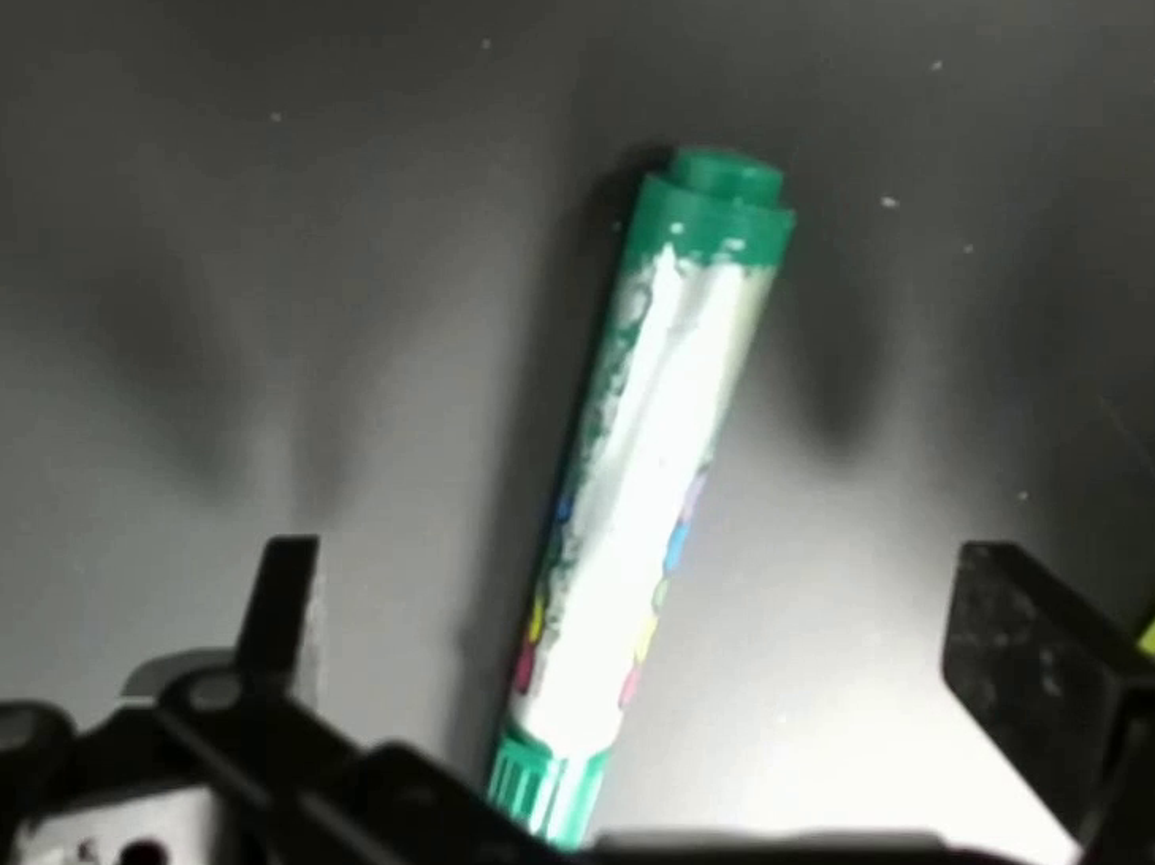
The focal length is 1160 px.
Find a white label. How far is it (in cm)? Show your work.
Location: (640, 477)
Endpoints: (580, 484), (679, 517)
Apparent size = √((679 − 580)² + (517 − 484)²) = 104 px
Physical size ≈ 1.4 cm
Distance from the camera = focal length × physical size ÷ apparent size = 1160 × 1.4 ÷ 104 = 15.6 cm
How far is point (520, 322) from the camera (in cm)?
16.2
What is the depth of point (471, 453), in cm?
17.0
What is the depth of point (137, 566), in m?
0.175
